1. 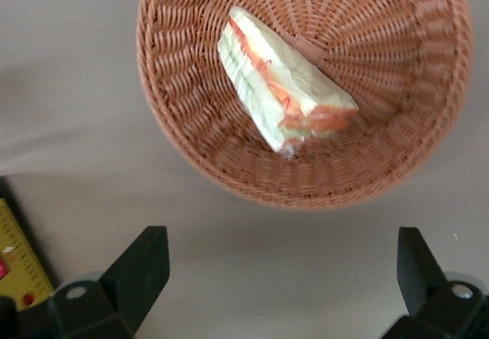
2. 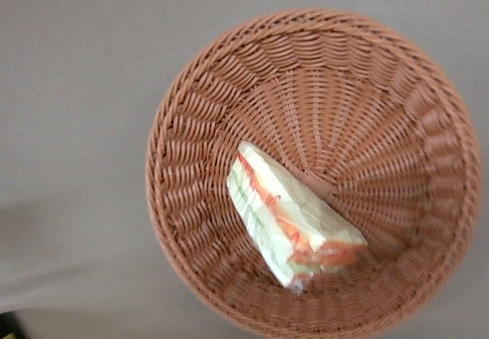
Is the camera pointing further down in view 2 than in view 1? no
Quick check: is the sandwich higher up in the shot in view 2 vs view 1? no
